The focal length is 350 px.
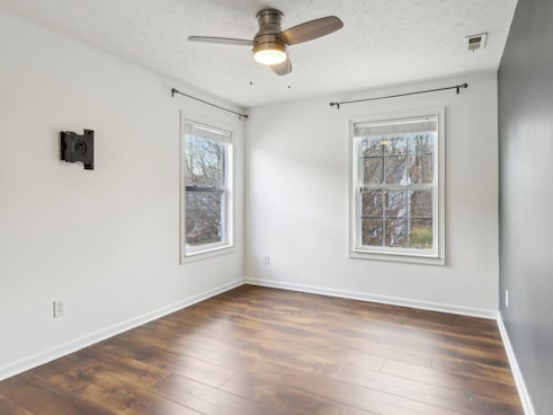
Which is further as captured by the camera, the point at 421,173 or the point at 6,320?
the point at 421,173

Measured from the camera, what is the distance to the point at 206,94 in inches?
162

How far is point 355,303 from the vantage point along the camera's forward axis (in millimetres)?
3999

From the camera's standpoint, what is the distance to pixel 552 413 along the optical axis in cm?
154

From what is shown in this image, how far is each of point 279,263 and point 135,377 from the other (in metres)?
2.54

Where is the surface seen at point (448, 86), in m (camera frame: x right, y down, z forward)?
(1.78, -1.26, 3.69)

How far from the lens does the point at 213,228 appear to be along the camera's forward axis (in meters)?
4.48

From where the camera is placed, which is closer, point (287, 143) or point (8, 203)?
point (8, 203)

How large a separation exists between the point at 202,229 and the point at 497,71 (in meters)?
3.54

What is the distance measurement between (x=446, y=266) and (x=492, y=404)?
1839 millimetres

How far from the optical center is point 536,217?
179 cm

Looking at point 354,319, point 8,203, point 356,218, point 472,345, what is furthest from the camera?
point 356,218

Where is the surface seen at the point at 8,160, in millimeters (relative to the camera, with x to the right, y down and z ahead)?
(-1795, -314, 2314)

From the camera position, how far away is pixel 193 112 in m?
3.91

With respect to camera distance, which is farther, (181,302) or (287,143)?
(287,143)

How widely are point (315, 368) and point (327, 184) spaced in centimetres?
233

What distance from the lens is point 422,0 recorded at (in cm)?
225

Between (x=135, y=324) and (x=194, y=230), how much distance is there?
4.09ft

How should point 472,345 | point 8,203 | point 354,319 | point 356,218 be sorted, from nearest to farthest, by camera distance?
point 8,203 < point 472,345 < point 354,319 < point 356,218

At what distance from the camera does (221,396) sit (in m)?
2.13

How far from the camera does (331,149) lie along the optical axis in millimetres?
4283

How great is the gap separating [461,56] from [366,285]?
8.26 feet

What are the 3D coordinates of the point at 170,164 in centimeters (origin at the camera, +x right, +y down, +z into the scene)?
(-110, -45, 364)
